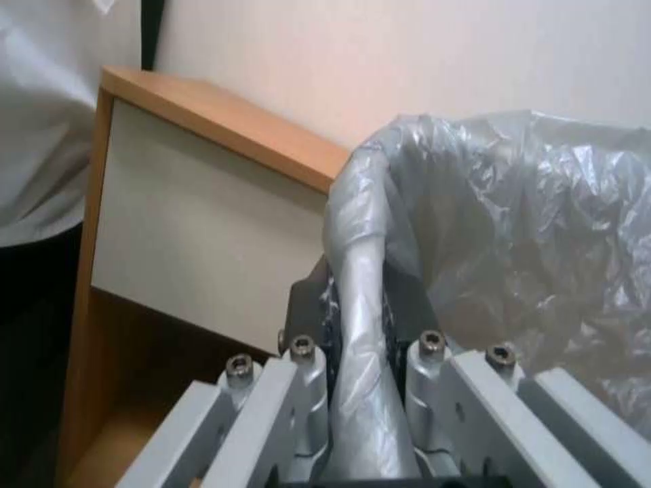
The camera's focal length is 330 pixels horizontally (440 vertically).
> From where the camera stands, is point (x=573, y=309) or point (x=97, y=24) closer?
point (x=573, y=309)
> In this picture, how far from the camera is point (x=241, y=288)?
34.0 cm
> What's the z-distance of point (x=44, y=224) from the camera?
33.7 cm
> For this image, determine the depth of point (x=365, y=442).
9.7 cm
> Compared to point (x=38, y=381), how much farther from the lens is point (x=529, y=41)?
8.9 cm
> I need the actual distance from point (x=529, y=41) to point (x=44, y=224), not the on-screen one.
77.5 cm
